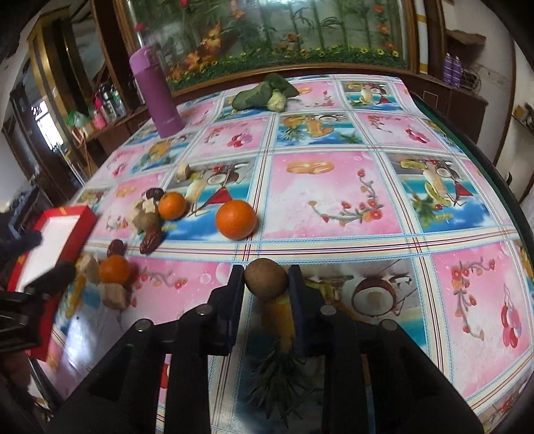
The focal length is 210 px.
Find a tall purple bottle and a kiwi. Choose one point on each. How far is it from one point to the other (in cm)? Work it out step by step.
Tall purple bottle: pixel (147, 71), depth ≈ 28.5 cm
Kiwi: pixel (266, 277), depth ≈ 10.9 cm
Gap in the image plane ≈ 41.2 cm
Depth gap = 28.5 - 10.9 = 17.6 cm
Distance = √(gap in the image plane² + depth gap²) = √(41.2² + 17.6²) = 44.8 cm
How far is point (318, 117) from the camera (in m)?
0.321
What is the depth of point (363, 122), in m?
0.290
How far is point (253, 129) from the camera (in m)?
0.323
